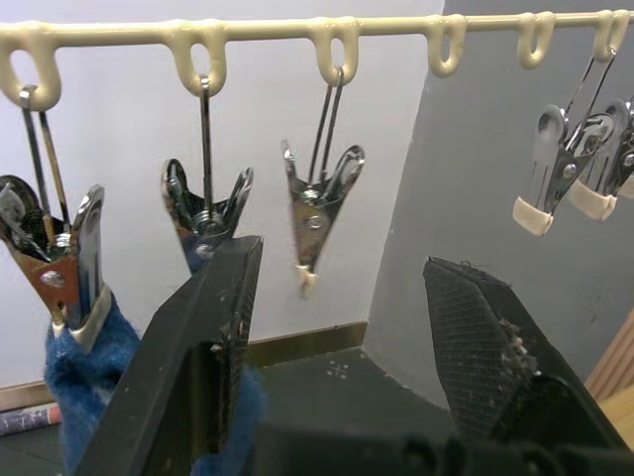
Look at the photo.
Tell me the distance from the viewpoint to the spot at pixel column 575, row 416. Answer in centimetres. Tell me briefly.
6.0 centimeters from the camera.
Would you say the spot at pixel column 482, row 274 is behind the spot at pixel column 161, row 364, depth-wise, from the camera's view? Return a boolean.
True
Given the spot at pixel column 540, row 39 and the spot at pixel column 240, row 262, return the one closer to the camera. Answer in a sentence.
The closer one is the spot at pixel column 240, row 262.
